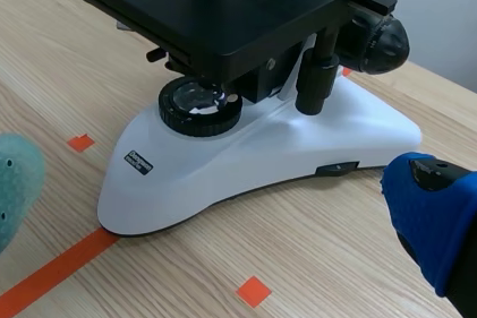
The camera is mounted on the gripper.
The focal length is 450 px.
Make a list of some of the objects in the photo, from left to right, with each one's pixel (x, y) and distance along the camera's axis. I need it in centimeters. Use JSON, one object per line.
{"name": "orange tape square", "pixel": [83, 143], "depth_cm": 41.9}
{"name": "orange tape square", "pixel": [253, 292], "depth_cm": 33.1}

